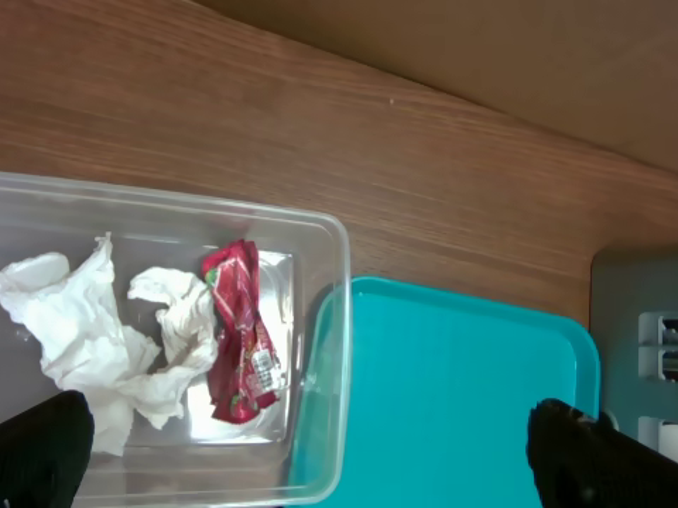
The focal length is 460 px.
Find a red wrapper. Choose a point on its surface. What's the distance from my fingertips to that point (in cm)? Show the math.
Where the fingertips would meet: pixel (309, 417), depth ≈ 9.5 cm
Red wrapper: pixel (243, 376), depth ≈ 34.3 cm
Forward = object depth - fingertip depth = 34.3 - 9.5 = 24.8 cm
Right of the fingertips ≈ -5.1 cm
Down from the fingertips ≈ 5.7 cm
Distance = sqrt(forward^2 + right^2 + down^2) = sqrt(24.8^2 + (-5.1)^2 + 5.7^2) = 26.0 cm
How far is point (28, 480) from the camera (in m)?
0.076
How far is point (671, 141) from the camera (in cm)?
49.2
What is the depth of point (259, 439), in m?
0.376
